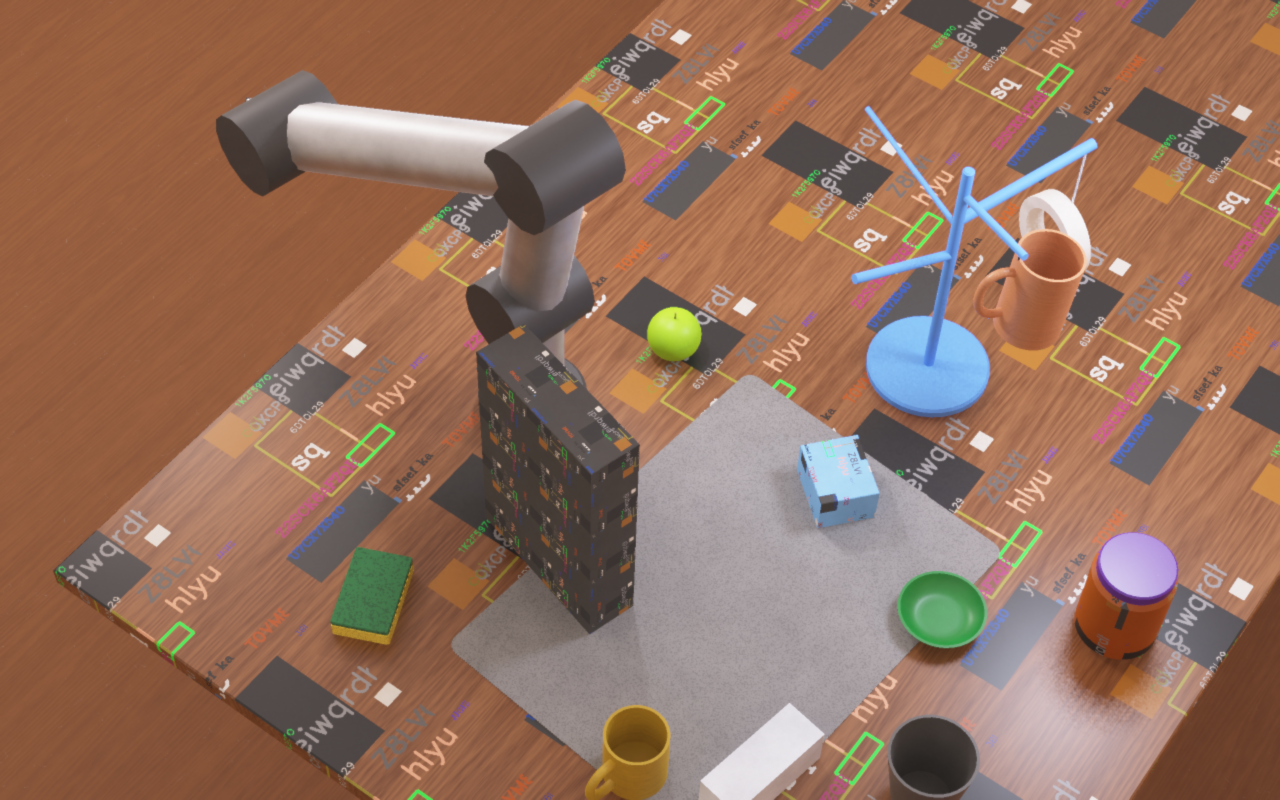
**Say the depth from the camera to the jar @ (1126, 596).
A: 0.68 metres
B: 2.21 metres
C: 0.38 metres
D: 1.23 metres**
B

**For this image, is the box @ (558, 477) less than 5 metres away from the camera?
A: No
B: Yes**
B

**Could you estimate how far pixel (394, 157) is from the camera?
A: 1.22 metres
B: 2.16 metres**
B

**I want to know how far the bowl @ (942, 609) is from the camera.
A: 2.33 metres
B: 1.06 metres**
A

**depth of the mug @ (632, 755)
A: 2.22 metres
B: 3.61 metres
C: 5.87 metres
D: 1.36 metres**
A

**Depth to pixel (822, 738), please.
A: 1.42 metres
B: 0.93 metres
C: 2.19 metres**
C

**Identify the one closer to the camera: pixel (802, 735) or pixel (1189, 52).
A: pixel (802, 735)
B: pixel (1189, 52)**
A

